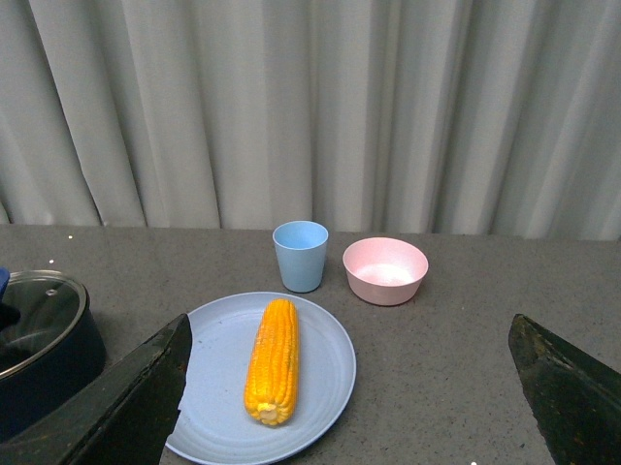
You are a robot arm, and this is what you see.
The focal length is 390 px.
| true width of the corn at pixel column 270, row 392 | 5 centimeters. |
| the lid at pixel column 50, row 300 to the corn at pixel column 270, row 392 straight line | 30 centimeters. |
